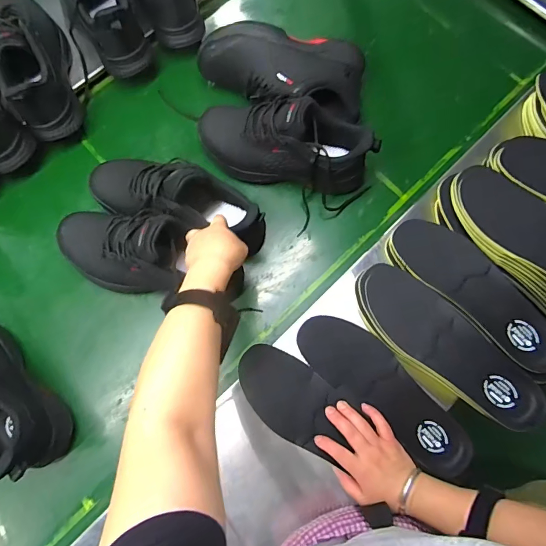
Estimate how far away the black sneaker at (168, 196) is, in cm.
55.5
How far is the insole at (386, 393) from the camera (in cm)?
51.3
